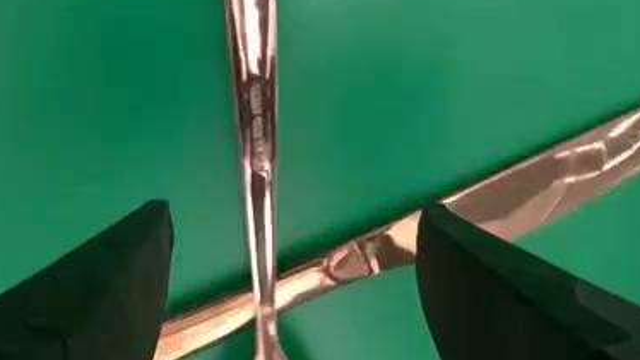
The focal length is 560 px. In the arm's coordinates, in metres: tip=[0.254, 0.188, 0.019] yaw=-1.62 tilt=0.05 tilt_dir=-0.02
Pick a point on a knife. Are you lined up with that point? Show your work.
Knife: at (580, 163)
Going straight down, the gripper lands at: (285, 170)
Error right in the picture: about 0.072 m
Error up in the picture: about 0.001 m
Picture right, in the arm's axes = (cos(yaw), sin(yaw)) = (cos(-1.62), sin(-1.62)) = (-0.049, -0.999)
Picture up, in the arm's axes = (-sin(yaw), cos(yaw)) = (0.999, -0.049)
Move = error right * picture right + error up * picture up = 0.072 * (-0.049, -0.999) + 0.001 * (0.999, -0.049) = (-0.003, -0.072) m
Target = tip + move = (0.254, 0.188) + (-0.003, -0.072) = (0.251, 0.116) m
Distance to move = sqrt((-0.003)^2 + (-0.072)^2) = 0.072 m
Lined up (within 0.02 m)? 0.072 >= 0.02, so no
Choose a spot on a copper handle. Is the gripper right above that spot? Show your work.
Copper handle: at (250, 71)
Going straight down, the gripper lands at: (285, 170)
Error right in the picture: about -0.008 m
Error up in the picture: about 0.025 m
Picture right, in the arm's axes = (cos(yaw), sin(yaw)) = (cos(-1.62), sin(-1.62)) = (-0.049, -0.999)
Picture up, in the arm's axes = (-sin(yaw), cos(yaw)) = (0.999, -0.049)
Move = error right * picture right + error up * picture up = -0.008 * (-0.049, -0.999) + 0.025 * (0.999, -0.049) = (0.025, 0.007) m
Target = tip + move = (0.254, 0.188) + (0.025, 0.007) = (0.279, 0.195) m
Distance to move = sqrt(0.025^2 + 0.007^2) = 0.026 m
Lined up (within 0.02 m)? 0.026 >= 0.02, so no
